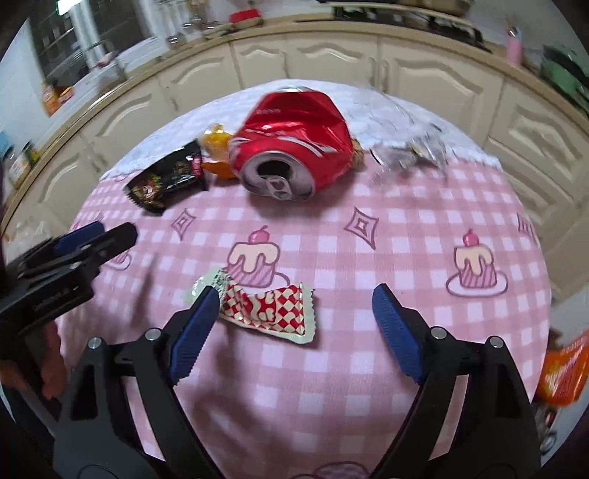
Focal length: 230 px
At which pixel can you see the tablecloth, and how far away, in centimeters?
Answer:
(x=368, y=235), 14 centimeters
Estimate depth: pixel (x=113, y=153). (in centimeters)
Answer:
74
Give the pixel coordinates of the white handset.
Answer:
not in the image
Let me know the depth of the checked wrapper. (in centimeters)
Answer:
12
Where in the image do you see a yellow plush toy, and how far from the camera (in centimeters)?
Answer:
not in the image
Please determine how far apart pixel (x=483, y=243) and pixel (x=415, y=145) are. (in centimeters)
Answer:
10
